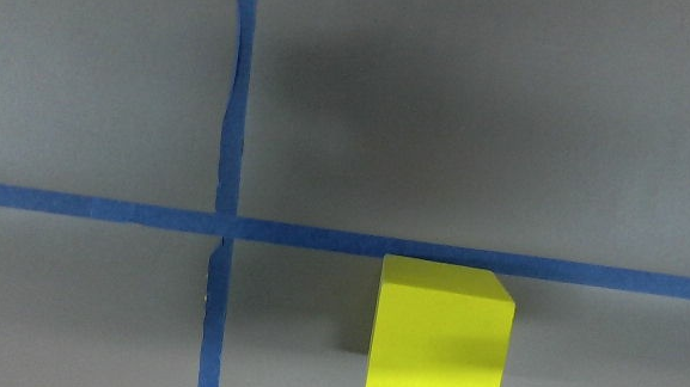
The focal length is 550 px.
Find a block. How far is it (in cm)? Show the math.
Pixel: (444, 315)
Endpoints: (373, 330), (505, 351)
Span in pixels = sqrt((505 - 373)**2 + (351 - 330)**2) = 134 px
Real span ~ 4.6 cm
Depth = focal length * real span / span in pixels = 550 * 4.6 / 134 = 18.9 cm
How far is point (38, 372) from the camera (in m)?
0.24
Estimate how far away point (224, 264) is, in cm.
23.4
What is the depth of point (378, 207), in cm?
22.9
